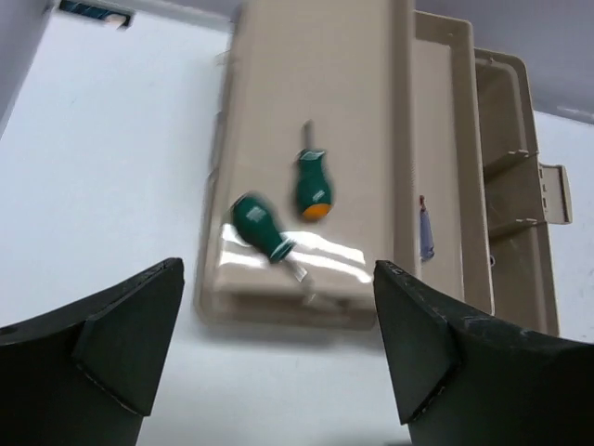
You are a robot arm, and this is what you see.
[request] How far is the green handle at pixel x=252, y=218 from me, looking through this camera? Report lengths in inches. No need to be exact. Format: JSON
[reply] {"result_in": 12}
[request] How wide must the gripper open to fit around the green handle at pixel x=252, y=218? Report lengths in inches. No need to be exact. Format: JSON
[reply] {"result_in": 1}
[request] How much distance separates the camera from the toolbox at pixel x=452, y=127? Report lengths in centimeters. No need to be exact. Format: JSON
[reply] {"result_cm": 45}
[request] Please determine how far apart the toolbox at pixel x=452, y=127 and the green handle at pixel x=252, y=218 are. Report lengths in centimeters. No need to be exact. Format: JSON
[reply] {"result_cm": 30}
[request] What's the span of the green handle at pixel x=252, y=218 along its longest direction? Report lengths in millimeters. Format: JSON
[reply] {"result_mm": 60}
